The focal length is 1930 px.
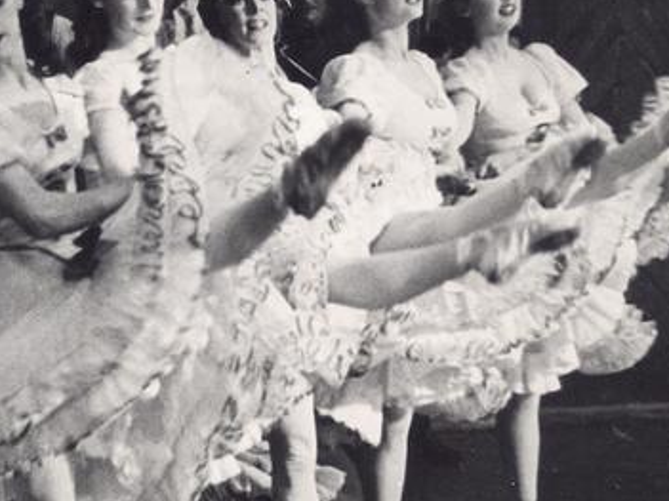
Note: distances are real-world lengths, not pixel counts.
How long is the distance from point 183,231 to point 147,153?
8.7 inches

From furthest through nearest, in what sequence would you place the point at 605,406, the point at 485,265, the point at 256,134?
the point at 605,406 > the point at 256,134 > the point at 485,265

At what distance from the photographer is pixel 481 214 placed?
18.5ft

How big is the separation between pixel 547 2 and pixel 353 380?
15.2ft

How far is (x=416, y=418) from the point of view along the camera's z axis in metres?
9.37

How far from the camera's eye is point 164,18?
23.8 feet

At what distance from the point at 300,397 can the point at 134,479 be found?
2.24 feet

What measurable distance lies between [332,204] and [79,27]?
97 cm

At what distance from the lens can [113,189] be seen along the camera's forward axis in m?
4.93

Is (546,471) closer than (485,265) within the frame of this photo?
No

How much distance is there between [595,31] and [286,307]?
5.53 metres

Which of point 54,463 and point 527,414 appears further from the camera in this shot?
point 527,414

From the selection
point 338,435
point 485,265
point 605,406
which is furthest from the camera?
point 605,406

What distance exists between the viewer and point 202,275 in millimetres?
4876

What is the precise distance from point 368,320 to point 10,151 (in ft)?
5.07

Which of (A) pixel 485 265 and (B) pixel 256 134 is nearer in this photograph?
(A) pixel 485 265

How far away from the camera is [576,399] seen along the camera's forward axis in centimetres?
1082

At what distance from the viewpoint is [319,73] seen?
791cm

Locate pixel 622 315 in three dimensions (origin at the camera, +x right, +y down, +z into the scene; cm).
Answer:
(103, 23, 695)

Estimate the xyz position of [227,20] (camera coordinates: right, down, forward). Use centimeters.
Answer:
(-34, -72, 605)

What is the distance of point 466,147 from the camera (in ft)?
24.1

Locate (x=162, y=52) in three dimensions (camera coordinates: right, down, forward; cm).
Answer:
(-51, -59, 575)

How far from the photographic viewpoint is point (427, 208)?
6467mm
